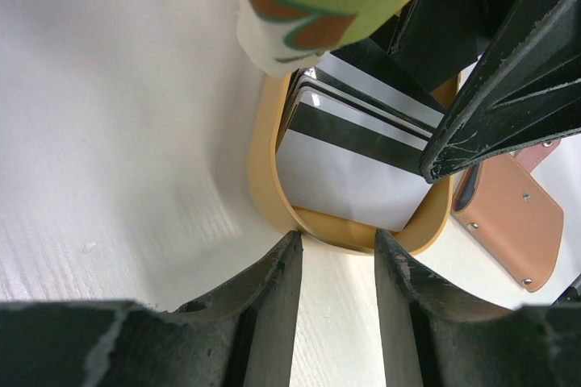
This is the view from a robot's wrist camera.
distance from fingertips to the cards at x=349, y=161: 0.038 m.
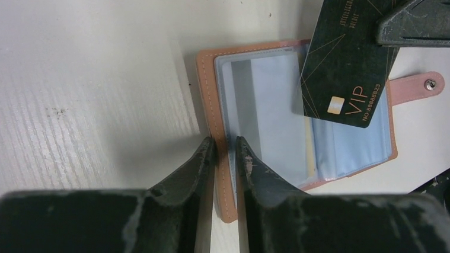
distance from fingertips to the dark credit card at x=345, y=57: 0.089 m.
